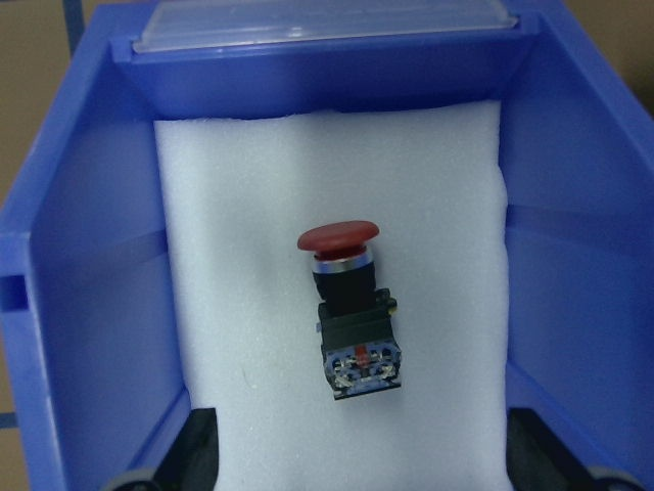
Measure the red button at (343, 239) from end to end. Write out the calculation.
Physical size ~ 3.6 cm
Edge pixels: (297, 246), (375, 235)
Apparent size = sqrt((375 - 297)**2 + (246 - 235)**2) = 79 px
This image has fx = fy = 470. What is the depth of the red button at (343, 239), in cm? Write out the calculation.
Depth = focal length * physical size / apparent size = 470 * 3.6 / 79 = 21.4 cm
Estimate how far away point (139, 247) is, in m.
0.207
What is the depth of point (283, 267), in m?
0.241
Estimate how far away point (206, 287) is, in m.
0.241
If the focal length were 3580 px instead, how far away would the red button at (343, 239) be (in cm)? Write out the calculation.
Depth = focal length * physical size / apparent size = 3580 * 3.6 / 79 = 163.1 cm
